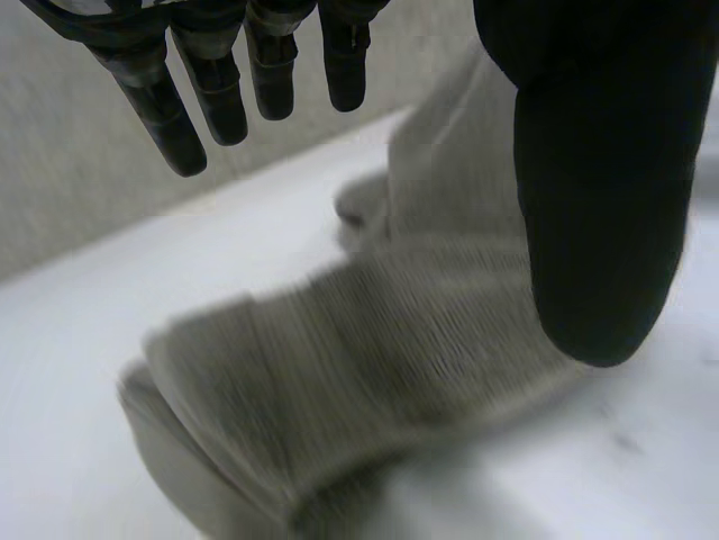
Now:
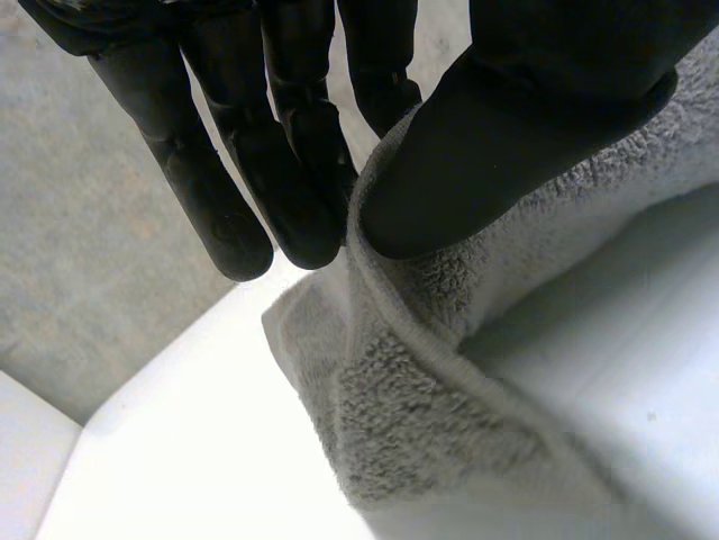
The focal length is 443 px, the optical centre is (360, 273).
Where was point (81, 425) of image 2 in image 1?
out of view
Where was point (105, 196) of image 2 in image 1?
out of view
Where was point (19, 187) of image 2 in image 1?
out of view
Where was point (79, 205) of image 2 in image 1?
out of view
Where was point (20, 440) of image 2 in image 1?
out of view
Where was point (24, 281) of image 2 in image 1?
out of view
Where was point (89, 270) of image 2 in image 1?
out of view
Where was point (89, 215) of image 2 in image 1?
out of view
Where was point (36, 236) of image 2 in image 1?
out of view
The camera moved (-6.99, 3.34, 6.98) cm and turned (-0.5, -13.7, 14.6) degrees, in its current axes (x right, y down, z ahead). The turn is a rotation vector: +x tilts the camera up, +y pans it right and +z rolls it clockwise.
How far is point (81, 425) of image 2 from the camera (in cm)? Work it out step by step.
In image 1: out of view, so can't triangulate
Depth: about 60.7 cm
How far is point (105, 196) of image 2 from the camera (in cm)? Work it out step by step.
In image 1: out of view, so can't triangulate
Depth: about 57.7 cm
